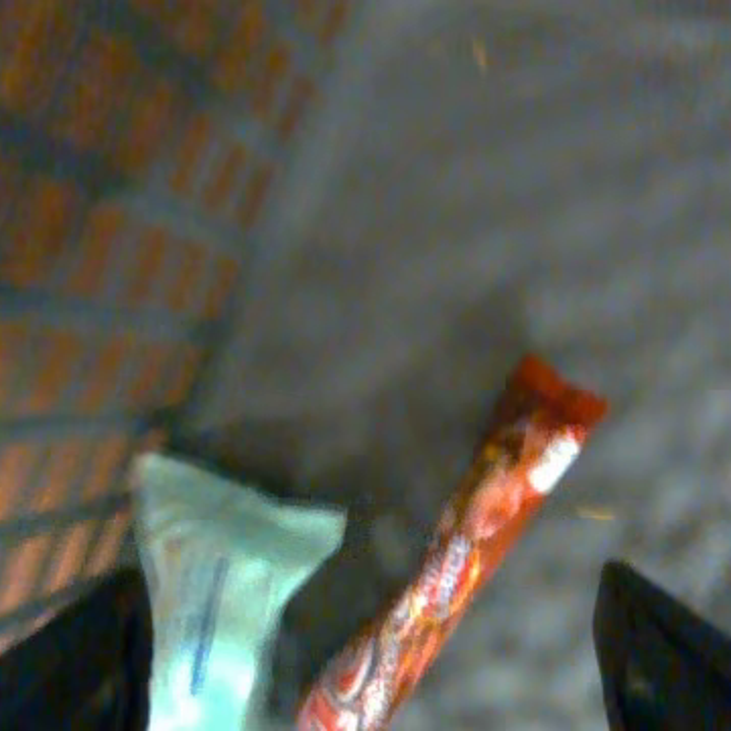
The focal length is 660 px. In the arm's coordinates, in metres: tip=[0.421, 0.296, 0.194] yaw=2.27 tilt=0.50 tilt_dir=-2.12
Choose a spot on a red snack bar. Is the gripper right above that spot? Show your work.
Red snack bar: at (545, 419)
Where the gripper would land: (446, 463)
Error right in the image: about 0.037 m
Error up in the image: about 0.019 m
Image right, in the arm's axes = (cos(yaw), sin(yaw)) = (cos(2.27), sin(2.27)) = (-0.644, 0.765)
Image up, in the arm's axes = (-sin(yaw), cos(yaw)) = (-0.765, -0.644)
Move = error right * image right + error up * image up = 0.037 * (-0.644, 0.765) + 0.019 * (-0.765, -0.644) = (-0.038, 0.016) m
Target = tip + move = (0.421, 0.296) + (-0.038, 0.016) = (0.383, 0.312) m
Distance to move = sqrt((-0.038)^2 + 0.016^2) = 0.041 m
Lined up (within 0.02 m)? 0.041 >= 0.02, so no
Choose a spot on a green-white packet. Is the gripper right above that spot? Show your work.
Green-white packet: at (234, 547)
Where the gripper would land: (446, 463)
Error right in the image: about -0.076 m
Error up in the image: about -0.029 m
Image right, in the arm's axes = (cos(yaw), sin(yaw)) = (cos(2.27), sin(2.27)) = (-0.644, 0.765)
Image up, in the arm's axes = (-sin(yaw), cos(yaw)) = (-0.765, -0.644)
Move = error right * image right + error up * image up = -0.076 * (-0.644, 0.765) + (-0.029) * (-0.765, -0.644) = (0.071, -0.039) m
Target = tip + move = (0.421, 0.296) + (0.071, -0.039) = (0.492, 0.257) m
Distance to move = sqrt(0.071^2 + (-0.039)^2) = 0.081 m
Lined up (within 0.02 m)? 0.081 >= 0.02, so no
